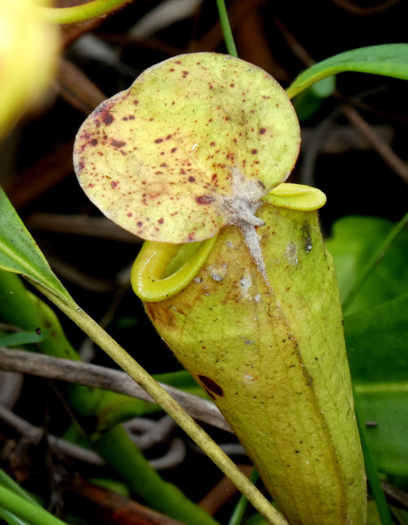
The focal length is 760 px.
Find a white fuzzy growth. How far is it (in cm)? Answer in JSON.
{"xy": [245, 213], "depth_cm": 15.0}
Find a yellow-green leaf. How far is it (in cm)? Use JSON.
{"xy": [187, 147], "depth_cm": 15.0}
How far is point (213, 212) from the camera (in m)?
0.149
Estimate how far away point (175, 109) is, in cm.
15.0
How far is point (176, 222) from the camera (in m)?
0.147
